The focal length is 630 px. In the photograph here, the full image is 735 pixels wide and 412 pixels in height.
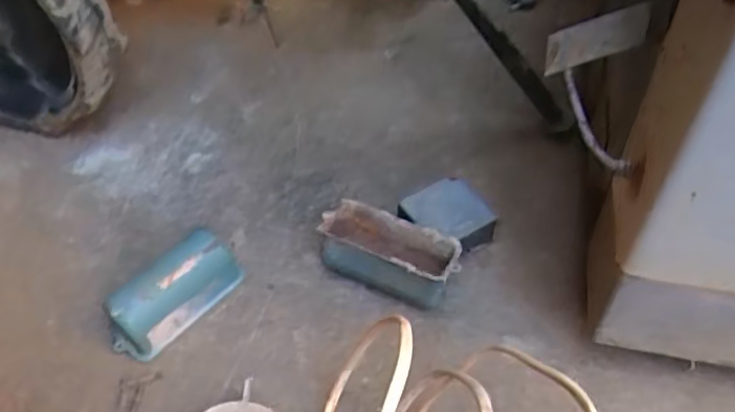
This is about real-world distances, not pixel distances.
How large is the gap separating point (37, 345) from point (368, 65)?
0.50 meters

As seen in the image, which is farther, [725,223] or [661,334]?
[661,334]

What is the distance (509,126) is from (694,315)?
33.3 centimetres

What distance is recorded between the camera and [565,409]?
50.5cm

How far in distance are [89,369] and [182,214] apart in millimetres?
177

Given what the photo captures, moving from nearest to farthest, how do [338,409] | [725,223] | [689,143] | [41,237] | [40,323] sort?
[689,143], [725,223], [338,409], [40,323], [41,237]

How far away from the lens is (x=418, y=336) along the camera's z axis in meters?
0.56

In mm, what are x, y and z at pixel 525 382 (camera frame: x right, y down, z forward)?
(130, 146, 517)

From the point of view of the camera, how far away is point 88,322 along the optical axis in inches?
23.49

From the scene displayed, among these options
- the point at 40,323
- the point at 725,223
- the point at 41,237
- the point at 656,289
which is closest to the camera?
the point at 725,223

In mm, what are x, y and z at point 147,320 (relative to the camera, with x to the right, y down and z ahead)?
(-190, 99, 539)

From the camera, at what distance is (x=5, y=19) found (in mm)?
667

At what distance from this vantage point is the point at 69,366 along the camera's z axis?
560 millimetres

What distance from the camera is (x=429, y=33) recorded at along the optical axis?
0.84 m

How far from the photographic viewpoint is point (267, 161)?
0.72 m

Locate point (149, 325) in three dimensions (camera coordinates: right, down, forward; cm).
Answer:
(-18.8, 10.3, 54.0)

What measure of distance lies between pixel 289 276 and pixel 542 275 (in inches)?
9.44

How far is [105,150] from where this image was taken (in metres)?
0.74

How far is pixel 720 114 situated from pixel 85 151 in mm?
679

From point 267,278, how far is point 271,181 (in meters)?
0.12

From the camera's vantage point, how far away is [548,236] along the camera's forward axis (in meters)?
0.61

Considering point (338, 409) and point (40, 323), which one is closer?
point (338, 409)

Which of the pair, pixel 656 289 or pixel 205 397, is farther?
pixel 205 397
